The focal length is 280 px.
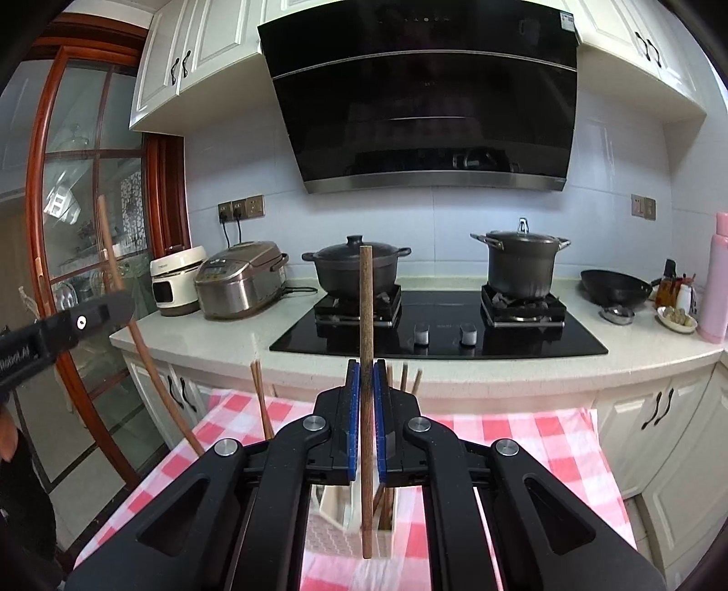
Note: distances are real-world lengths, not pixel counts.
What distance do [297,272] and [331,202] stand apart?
12.78 inches

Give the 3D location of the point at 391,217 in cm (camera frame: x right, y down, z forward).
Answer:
(9.3, -30.3, 98.8)

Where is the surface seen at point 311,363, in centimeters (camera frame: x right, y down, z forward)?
(-11.3, 13.1, 56.5)

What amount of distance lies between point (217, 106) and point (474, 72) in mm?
960

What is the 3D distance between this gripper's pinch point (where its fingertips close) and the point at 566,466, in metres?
0.455

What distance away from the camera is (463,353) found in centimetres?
55.0

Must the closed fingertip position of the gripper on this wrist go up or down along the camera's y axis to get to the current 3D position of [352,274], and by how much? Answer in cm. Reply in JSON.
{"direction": "up", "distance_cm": 10.1}

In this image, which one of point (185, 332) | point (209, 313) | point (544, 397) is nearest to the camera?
point (544, 397)

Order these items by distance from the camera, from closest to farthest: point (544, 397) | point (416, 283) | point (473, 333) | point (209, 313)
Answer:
point (544, 397)
point (473, 333)
point (209, 313)
point (416, 283)

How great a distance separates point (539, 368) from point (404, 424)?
510mm

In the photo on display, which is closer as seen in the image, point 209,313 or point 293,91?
point 293,91

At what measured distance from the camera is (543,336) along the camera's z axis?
1.870ft

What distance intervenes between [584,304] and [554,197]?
411 millimetres

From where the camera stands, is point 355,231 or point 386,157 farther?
point 355,231

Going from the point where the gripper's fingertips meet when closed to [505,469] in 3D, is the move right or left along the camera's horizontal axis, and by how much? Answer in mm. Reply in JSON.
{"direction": "right", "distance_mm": 35}

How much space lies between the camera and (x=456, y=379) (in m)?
0.473

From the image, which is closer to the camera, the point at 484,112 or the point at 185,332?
the point at 484,112

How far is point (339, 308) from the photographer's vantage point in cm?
73.7

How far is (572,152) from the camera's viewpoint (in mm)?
737

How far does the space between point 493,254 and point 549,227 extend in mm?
429

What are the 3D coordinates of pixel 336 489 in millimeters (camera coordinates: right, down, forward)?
(-34, 217, 268)

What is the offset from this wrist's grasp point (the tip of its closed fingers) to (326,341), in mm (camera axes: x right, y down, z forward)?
(-92, 60, 522)

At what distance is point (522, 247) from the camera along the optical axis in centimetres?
58.5

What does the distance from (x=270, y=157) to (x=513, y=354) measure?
43.32 inches

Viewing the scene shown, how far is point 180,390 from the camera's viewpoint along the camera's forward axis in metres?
0.709

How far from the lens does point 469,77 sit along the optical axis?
544 millimetres

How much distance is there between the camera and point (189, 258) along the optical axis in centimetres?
91.0
